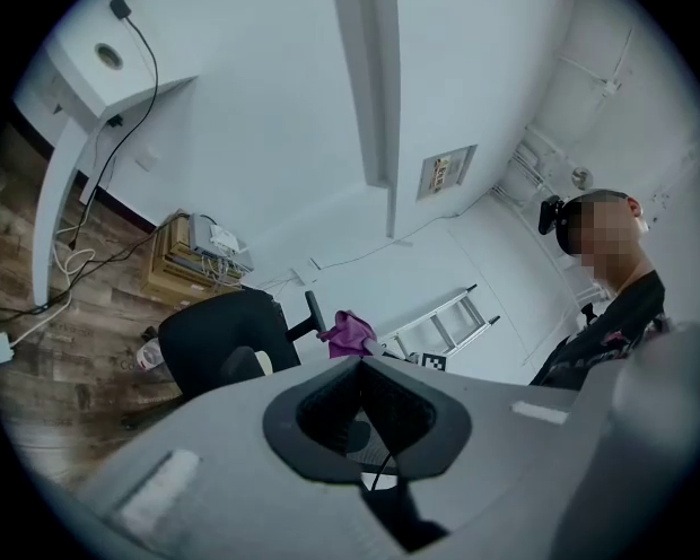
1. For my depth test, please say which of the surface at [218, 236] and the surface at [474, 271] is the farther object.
That would be the surface at [474, 271].
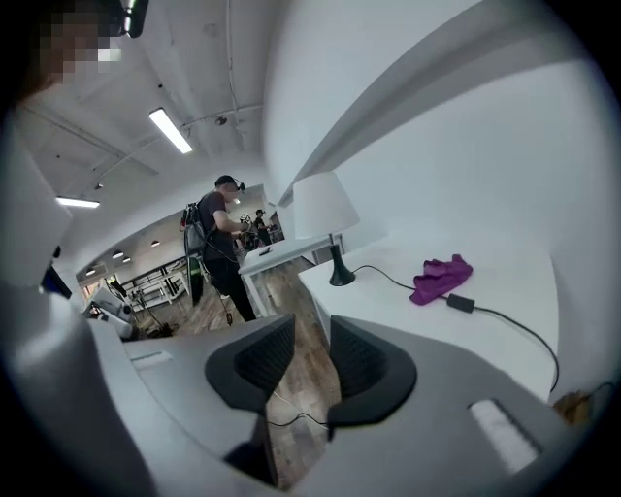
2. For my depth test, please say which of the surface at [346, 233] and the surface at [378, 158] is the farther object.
That would be the surface at [346, 233].
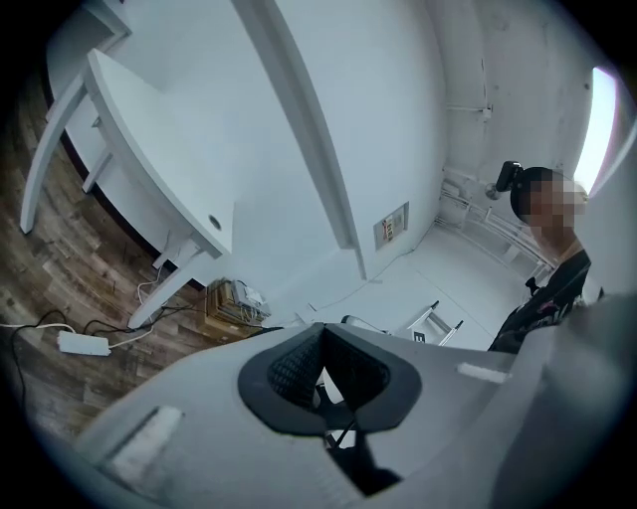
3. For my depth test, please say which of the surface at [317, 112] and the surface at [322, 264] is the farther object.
That would be the surface at [322, 264].
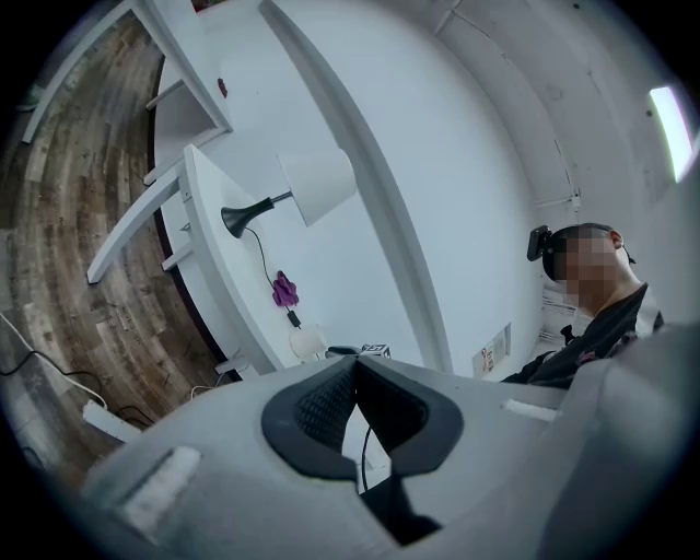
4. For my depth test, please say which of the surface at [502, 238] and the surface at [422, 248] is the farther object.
That would be the surface at [502, 238].
